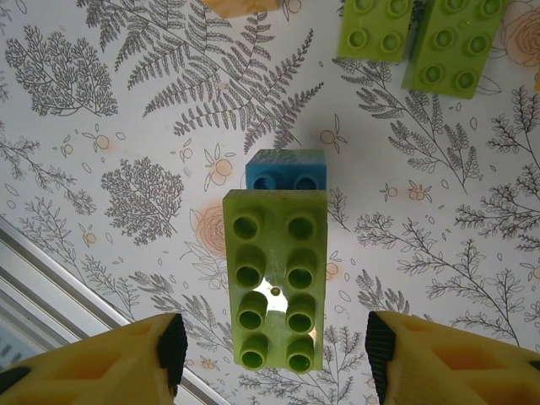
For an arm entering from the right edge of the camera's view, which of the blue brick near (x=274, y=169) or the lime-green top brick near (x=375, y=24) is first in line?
the lime-green top brick

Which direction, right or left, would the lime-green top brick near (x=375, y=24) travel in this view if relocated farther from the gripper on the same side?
right

